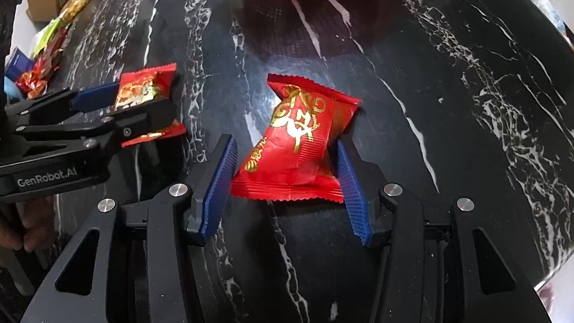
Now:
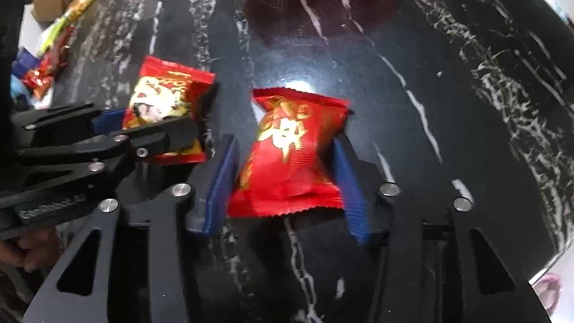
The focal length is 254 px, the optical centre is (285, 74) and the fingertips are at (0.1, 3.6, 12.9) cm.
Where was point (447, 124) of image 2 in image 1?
[446, 153]
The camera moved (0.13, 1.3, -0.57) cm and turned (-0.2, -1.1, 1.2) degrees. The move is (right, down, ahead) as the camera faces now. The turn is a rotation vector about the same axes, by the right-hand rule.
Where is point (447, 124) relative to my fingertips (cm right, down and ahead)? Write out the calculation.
In image 1: (446, 153)
Lens distortion: too large to triangulate
Depth by eye ≈ 11.4 cm
Right of the camera ≈ 8.7 cm
Down from the camera ≈ 2.7 cm
From the fingertips = (right, down, depth) - fingertips = (8.7, 2.7, 11.4) - (0.1, 3.6, 12.9) = (8.6, -0.9, -1.5) cm
Between the fingers? no
